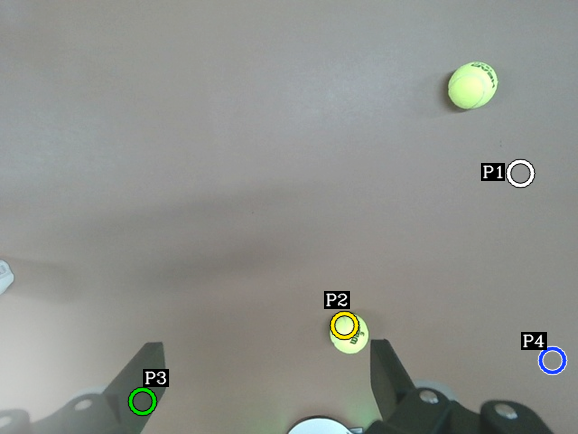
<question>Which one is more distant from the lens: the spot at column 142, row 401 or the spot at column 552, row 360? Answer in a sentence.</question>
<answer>Ranking the spot at column 142, row 401 and the spot at column 552, row 360 by depth, the farther comes out as the spot at column 552, row 360.</answer>
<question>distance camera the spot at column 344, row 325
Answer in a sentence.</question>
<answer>The spot at column 344, row 325 lies at roughly 0.62 meters from the camera.</answer>
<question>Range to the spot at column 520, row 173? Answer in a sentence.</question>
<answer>The range from the camera to the spot at column 520, row 173 is 0.59 meters.</answer>
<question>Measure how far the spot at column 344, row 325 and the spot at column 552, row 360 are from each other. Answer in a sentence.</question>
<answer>Measured in 3D, the distance from the spot at column 344, row 325 to the spot at column 552, row 360 is 0.43 meters.</answer>
